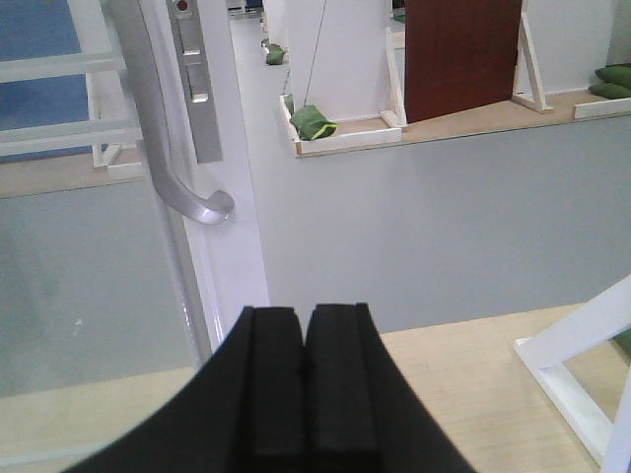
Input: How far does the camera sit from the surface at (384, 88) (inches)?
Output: Its depth is about 120.5 inches.
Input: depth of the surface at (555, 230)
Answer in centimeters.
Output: It's about 188.5 centimeters away.
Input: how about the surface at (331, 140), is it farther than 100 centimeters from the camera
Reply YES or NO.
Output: YES.
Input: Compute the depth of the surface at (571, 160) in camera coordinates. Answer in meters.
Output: The depth is 2.408 meters.
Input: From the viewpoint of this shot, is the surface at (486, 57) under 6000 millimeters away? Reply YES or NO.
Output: YES.
